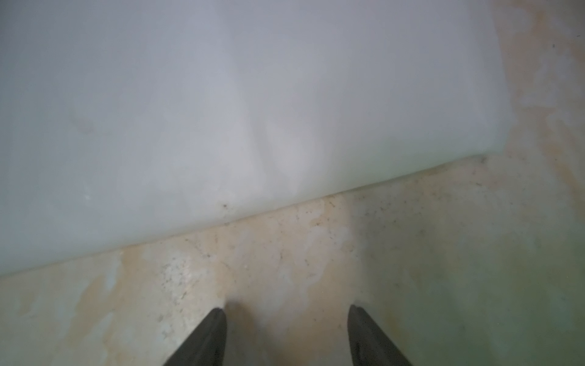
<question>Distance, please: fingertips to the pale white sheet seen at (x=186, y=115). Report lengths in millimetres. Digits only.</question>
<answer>101</answer>
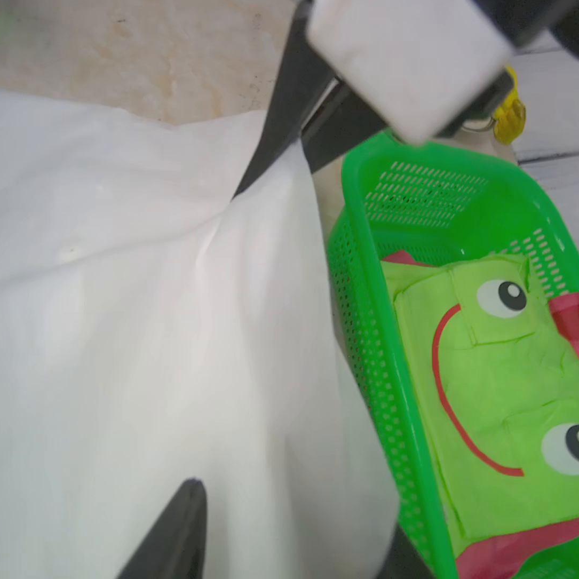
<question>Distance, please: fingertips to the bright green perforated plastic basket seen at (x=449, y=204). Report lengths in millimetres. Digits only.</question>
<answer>364</answer>
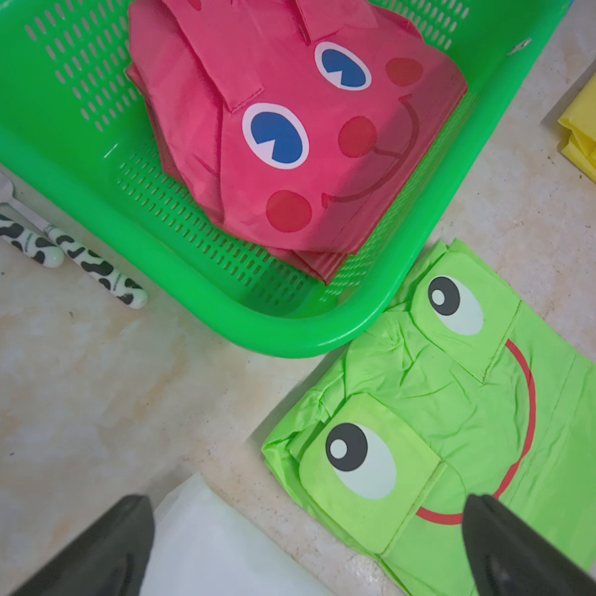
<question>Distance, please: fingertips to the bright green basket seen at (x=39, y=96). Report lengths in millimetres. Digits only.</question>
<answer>251</answer>
